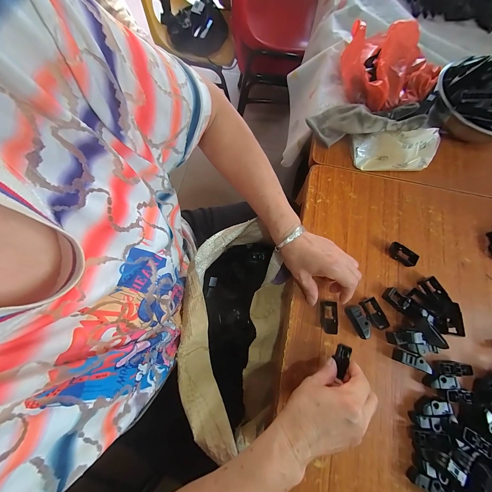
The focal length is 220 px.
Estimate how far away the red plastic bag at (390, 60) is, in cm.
47.3
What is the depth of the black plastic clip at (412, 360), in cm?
34.3
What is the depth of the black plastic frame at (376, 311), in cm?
36.5
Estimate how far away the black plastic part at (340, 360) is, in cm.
32.3
